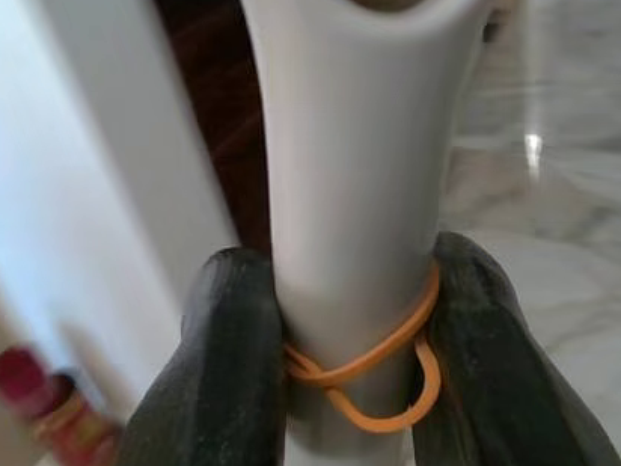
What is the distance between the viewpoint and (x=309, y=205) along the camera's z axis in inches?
2.74

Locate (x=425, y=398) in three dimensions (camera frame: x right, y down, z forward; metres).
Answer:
(0.012, 0.017, 0.065)

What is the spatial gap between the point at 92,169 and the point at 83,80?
113 mm

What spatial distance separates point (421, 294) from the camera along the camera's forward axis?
0.072m

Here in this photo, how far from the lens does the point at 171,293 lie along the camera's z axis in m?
0.785

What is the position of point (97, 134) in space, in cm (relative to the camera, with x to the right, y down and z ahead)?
(-23.4, -10.8, 67.4)

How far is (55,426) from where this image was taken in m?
0.896

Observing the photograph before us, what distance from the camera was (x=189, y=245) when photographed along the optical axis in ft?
2.628

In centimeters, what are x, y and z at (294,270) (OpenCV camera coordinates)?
(-0.2, 0.5, 7.4)

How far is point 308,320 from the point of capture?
0.076m

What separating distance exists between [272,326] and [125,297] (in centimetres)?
79.3

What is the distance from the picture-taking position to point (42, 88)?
2.173 feet

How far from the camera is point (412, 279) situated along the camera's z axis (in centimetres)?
7.1

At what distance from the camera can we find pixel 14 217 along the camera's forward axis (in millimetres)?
821
